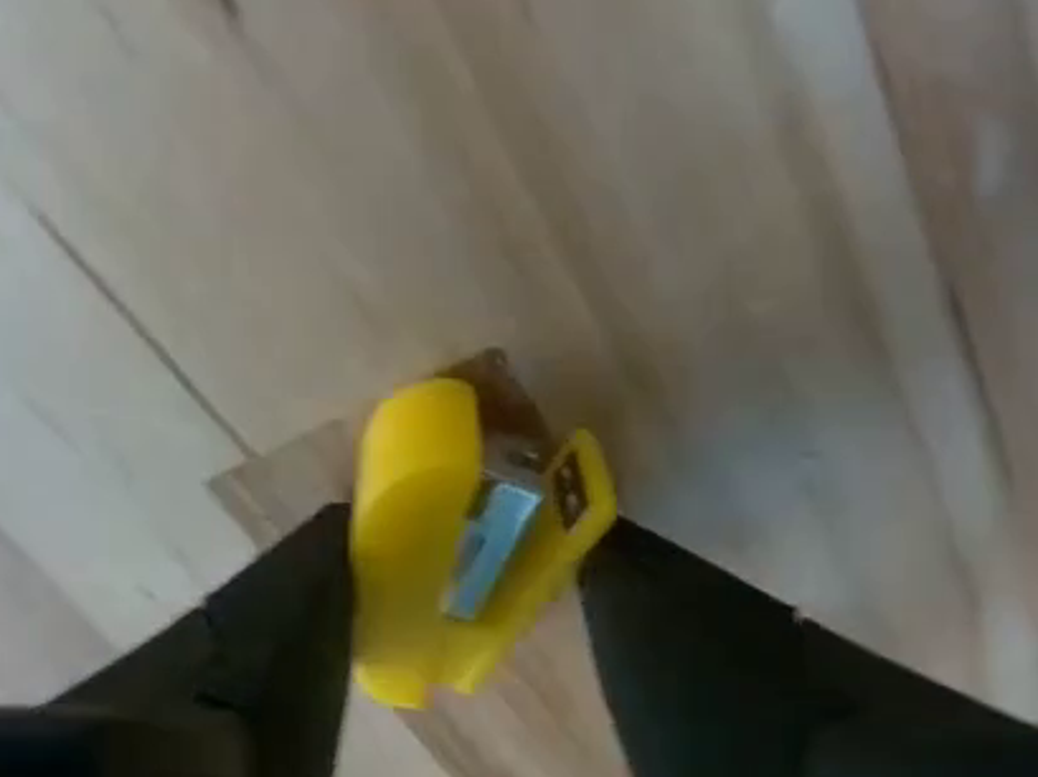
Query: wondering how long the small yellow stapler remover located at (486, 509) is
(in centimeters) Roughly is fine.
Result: I'd put the small yellow stapler remover located at (486, 509) at 3 cm.
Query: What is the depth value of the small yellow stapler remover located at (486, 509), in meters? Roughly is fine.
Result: The small yellow stapler remover located at (486, 509) sits about 0.08 m away.
